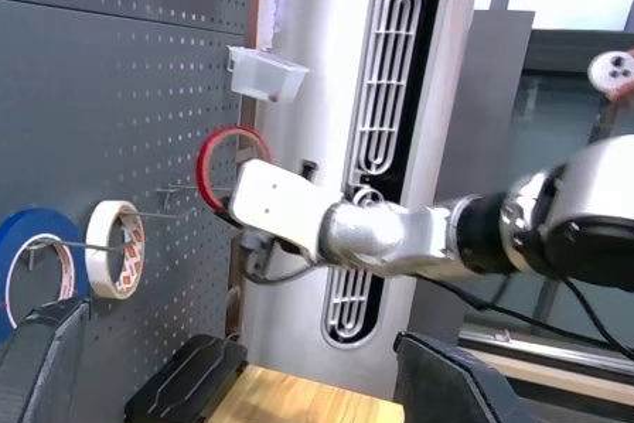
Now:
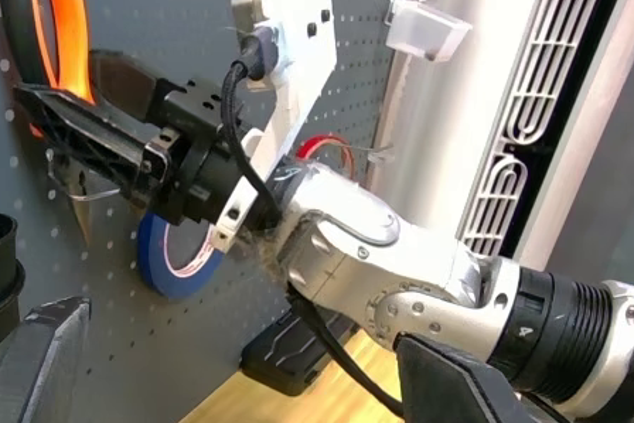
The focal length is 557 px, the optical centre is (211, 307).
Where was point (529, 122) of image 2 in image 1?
[378, 154]
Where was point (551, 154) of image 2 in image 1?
[401, 182]
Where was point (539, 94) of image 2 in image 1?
[382, 128]
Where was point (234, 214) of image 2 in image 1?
moved
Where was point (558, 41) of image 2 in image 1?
[389, 81]
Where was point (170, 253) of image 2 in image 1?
[17, 314]
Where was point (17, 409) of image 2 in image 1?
on the gripper
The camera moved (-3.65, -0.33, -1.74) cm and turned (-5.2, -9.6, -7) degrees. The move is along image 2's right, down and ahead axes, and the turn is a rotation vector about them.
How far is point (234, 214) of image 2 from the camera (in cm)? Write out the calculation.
Match in image 1: it moved, so can't triangulate
Estimated depth ~ 26.4 cm
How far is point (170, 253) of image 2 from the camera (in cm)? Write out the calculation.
Match in image 1: (17, 314)
Lens distortion: small
Without the rotation = (17, 314) rotated by (5.2, 9.6, 7) degrees = (120, 247)
Shift in x = 120 - 170 = -50 px
Pixels from centre = 120 - 211 = -91 px
Depth = (focal length * move right - pixels from centre * move ahead) / shift = (557 * (-3.65) - (-91) * (-1.74)) / (-50) = (-2033.05 - 158.34) / (-50) = -2191.39 / (-50) = 43.8 cm
